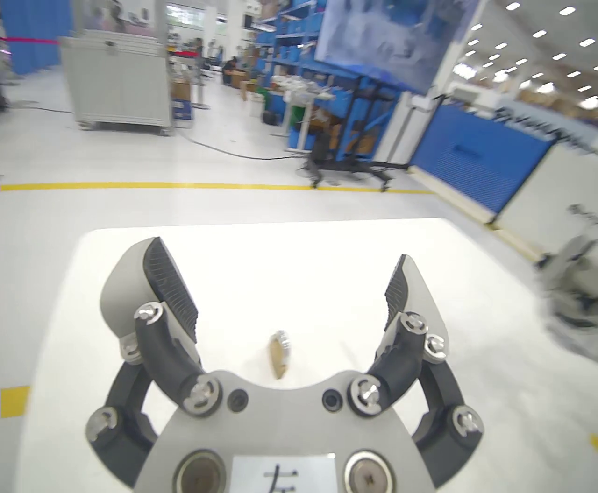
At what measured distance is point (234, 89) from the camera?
577.8 cm

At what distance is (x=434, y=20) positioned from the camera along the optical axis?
1774 millimetres

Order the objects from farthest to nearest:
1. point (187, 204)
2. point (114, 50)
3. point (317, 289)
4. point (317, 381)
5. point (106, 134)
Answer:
1. point (106, 134)
2. point (114, 50)
3. point (187, 204)
4. point (317, 289)
5. point (317, 381)

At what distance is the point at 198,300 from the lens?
0.334m

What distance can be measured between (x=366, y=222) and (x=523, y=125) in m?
2.970

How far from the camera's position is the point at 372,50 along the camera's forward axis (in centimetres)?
180.5

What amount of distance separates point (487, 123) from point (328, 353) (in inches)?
135.31

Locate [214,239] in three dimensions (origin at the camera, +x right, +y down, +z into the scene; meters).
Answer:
(-0.151, -0.013, 0.437)

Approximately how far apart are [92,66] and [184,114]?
46.71 inches

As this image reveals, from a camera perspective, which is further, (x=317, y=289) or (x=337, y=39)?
(x=337, y=39)

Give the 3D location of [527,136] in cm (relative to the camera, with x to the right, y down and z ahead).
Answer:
(246.1, -114.2, 210.5)

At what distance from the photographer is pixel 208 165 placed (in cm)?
217.2

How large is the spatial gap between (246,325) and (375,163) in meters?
3.271

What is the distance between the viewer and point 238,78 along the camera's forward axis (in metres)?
5.510

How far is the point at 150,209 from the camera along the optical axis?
151.0 cm

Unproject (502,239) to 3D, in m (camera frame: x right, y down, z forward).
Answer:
(2.308, -0.063, 2.310)

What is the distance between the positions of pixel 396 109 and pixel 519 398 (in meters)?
3.272

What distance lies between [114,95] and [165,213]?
179.4cm

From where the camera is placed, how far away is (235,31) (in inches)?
207.87

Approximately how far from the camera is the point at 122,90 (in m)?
2.178

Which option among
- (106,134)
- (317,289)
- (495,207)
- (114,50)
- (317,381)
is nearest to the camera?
(317,381)

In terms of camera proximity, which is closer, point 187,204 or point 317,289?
point 317,289

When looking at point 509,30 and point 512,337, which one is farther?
point 509,30
